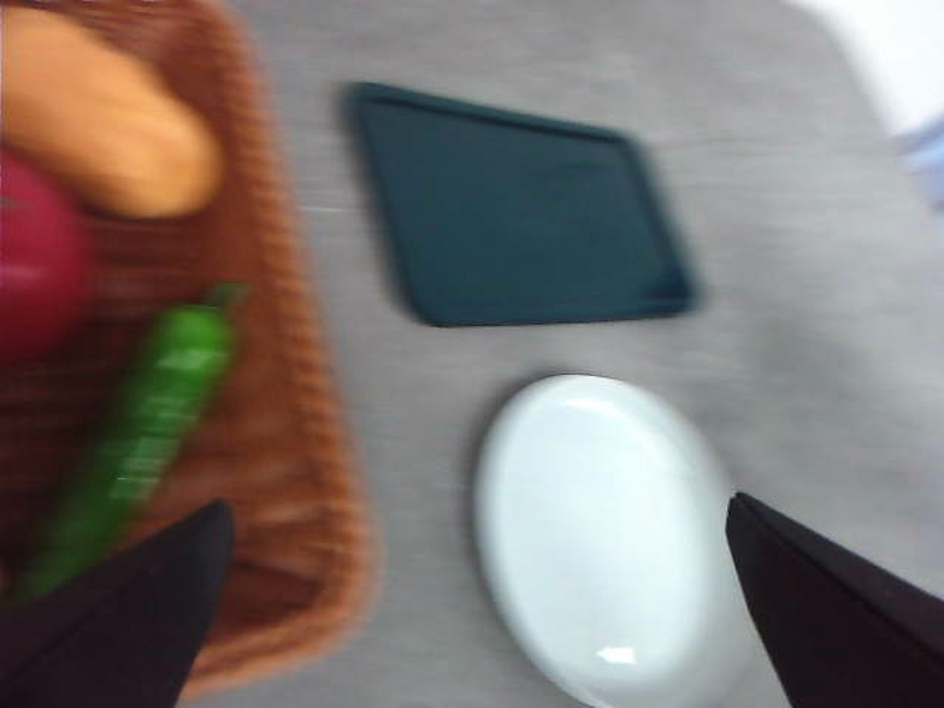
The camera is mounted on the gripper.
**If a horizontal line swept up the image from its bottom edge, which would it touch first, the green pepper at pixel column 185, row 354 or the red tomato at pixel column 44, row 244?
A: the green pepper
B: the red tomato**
A: the green pepper

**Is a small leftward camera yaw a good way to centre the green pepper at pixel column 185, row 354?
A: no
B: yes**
B: yes

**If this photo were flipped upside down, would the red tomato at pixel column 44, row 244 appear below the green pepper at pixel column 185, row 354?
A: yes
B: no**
A: yes

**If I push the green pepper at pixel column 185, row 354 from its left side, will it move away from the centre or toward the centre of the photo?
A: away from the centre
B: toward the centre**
B: toward the centre

